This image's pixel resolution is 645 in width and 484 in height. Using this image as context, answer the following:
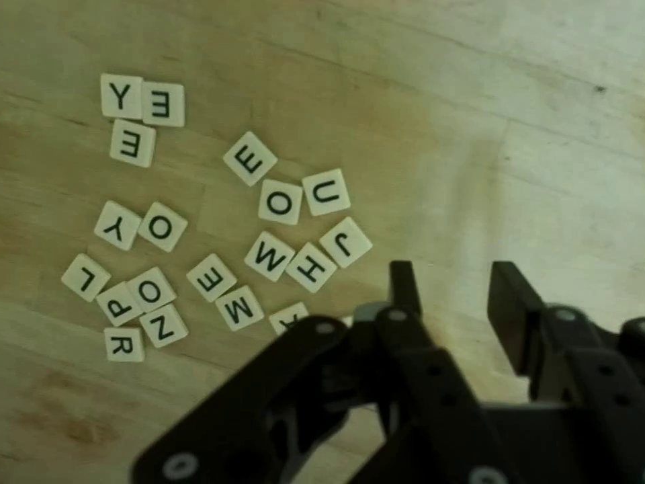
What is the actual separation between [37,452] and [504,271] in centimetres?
28.2

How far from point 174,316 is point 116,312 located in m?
0.030

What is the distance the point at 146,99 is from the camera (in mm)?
231

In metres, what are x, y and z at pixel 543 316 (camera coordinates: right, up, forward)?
(0.057, -0.019, 0.124)

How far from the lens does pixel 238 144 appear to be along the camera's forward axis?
229 mm

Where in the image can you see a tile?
(287, 315)

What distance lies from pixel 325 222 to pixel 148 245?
90 mm

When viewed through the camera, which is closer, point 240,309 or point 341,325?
point 341,325

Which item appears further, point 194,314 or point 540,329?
point 194,314

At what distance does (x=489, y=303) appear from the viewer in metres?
0.171

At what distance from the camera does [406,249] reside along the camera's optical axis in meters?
0.231

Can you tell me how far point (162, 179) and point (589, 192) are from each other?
19.8 cm

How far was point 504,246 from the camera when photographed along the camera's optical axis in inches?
8.81

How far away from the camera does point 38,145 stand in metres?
0.248

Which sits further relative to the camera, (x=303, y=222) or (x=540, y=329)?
(x=303, y=222)

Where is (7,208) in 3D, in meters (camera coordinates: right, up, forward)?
(-0.156, 0.017, 0.259)

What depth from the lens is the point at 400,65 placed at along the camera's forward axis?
0.213 metres

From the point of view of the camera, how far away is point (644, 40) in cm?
19.5
